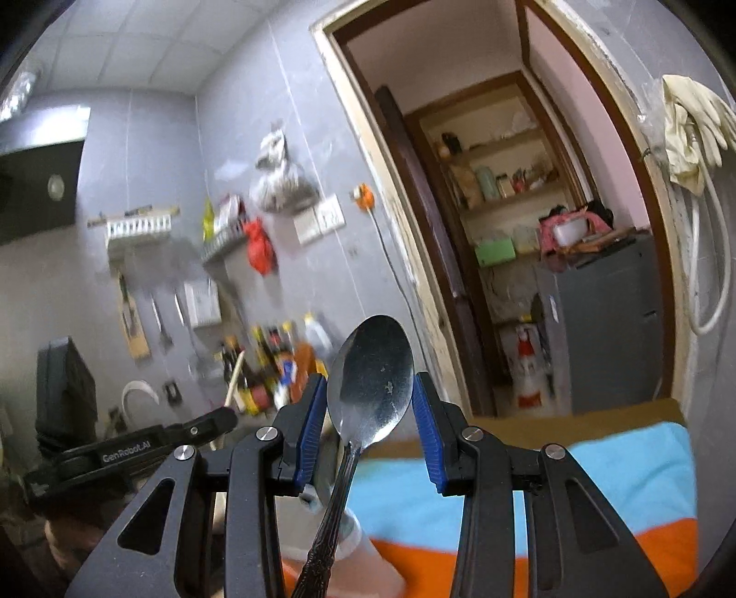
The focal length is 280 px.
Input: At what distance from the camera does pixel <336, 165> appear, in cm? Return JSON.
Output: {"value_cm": 71.1}
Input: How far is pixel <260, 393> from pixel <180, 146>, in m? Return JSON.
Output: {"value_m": 1.126}
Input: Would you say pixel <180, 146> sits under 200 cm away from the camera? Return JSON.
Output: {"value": true}
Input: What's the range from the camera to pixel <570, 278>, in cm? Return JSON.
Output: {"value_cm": 77.2}
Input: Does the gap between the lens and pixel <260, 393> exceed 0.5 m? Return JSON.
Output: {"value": true}
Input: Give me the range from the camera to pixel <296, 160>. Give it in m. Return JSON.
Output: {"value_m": 0.769}
